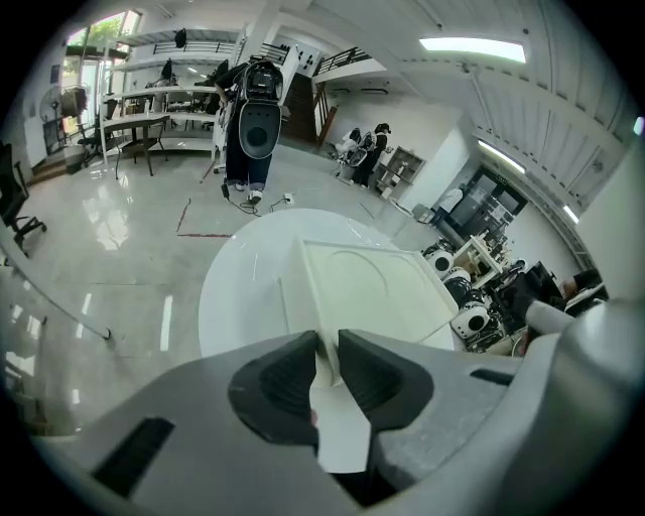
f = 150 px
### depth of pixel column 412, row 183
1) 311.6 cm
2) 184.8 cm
1) 311.6 cm

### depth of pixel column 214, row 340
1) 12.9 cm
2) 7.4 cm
1) 12.9 cm

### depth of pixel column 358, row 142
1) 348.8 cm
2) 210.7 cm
1) 348.8 cm

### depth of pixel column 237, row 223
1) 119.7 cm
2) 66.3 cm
1) 119.7 cm

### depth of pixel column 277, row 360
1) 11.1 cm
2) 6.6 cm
2) 6.6 cm

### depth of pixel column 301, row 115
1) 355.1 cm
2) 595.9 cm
1) 355.1 cm

